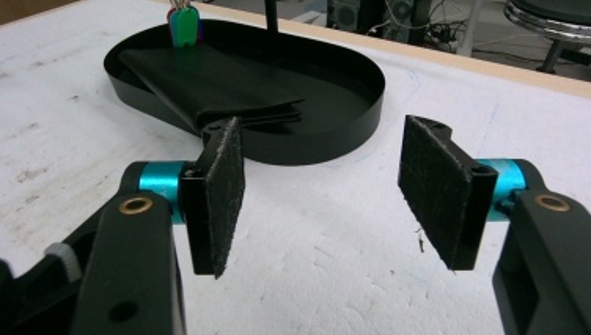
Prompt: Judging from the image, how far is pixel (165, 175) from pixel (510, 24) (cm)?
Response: 245.8 cm

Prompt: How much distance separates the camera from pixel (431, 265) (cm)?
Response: 19.5 cm

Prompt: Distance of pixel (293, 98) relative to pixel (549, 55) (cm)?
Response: 98.4 cm

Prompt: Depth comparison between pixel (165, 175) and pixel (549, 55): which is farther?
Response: pixel (549, 55)

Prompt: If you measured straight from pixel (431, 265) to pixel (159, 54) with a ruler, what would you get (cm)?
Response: 30.8 cm

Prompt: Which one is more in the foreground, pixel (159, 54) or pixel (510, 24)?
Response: pixel (159, 54)

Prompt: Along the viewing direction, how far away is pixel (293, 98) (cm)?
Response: 27.8 cm

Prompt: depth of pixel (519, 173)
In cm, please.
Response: 8.1 cm

